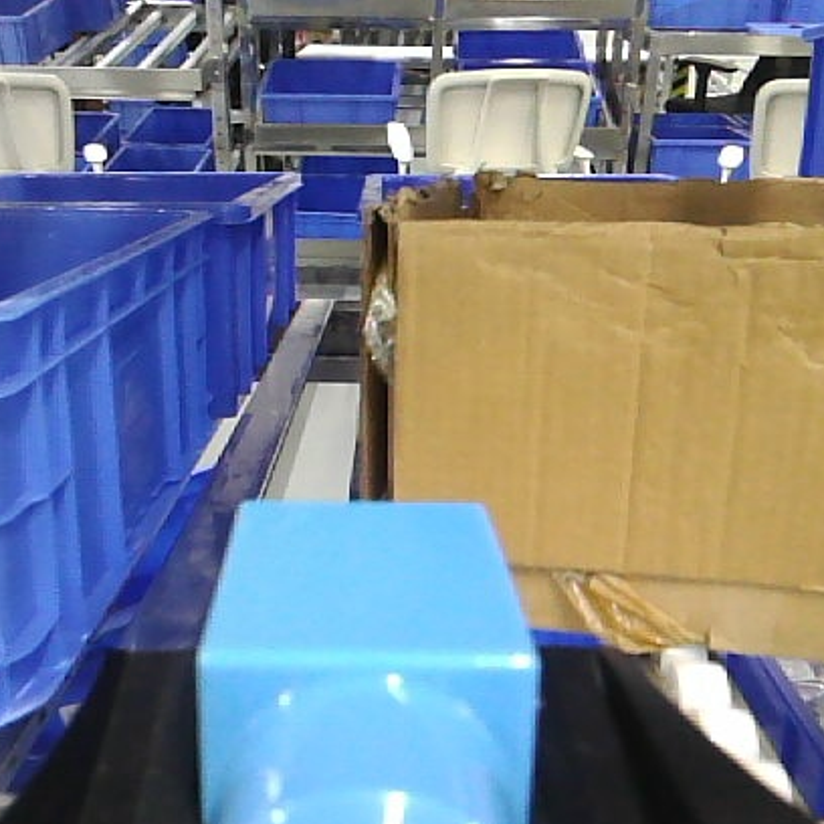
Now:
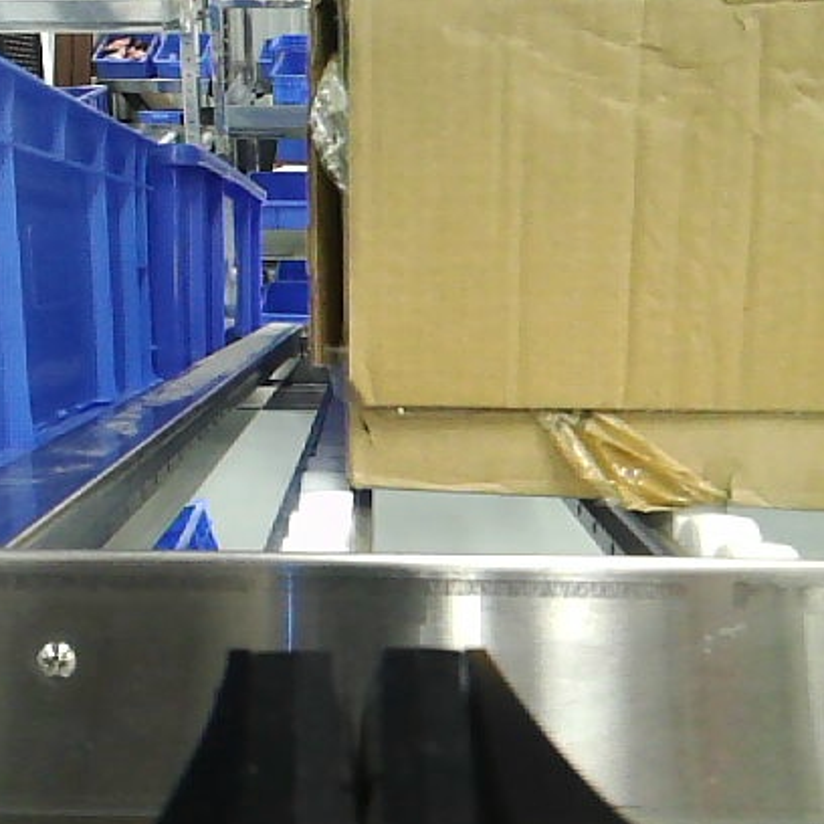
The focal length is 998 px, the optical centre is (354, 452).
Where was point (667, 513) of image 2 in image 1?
[655, 653]
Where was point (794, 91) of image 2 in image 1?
[777, 332]
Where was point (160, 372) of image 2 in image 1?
[215, 413]
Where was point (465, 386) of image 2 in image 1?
hidden
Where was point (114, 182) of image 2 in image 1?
[178, 280]
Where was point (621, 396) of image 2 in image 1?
[620, 562]
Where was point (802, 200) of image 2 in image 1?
[779, 421]
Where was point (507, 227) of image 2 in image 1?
[529, 424]
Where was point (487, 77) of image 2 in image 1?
[516, 303]
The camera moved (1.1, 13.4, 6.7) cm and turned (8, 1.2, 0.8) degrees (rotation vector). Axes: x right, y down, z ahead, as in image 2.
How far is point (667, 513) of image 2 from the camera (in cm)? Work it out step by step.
Match in image 1: (655, 653)
Lens distortion: small
With the camera's turn undone = (655, 653) rotated by (-8, -1.2, -0.8) degrees = (647, 797)
Parallax in y = 797 - 513 = 284 px
Pixels from centre = 797 - 452 = 345 px
Depth = (focal length · move down - pixels from centre · move ahead) / parallax = (998 · 13.4 - 345 · 6.7) / 284 = (13373.2 - 2311.5) / 284 = 11061.7 / 284 = 38.9 cm
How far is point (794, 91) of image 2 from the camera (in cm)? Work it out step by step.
Match in image 1: (777, 332)
Lens distortion: small
With the camera's turn undone = (777, 332) rotated by (-8, -1.2, -0.8) degrees = (749, 467)
Parallax in y = 467 - 91 = 376 px
Pixels from centre = 467 - 452 = 15 px
Depth = (focal length · move down - pixels from centre · move ahead) / parallax = (998 · 13.4 - 15 · 6.7) / 376 = (13373.2 - 100.5) / 376 = 13272.7 / 376 = 35.3 cm
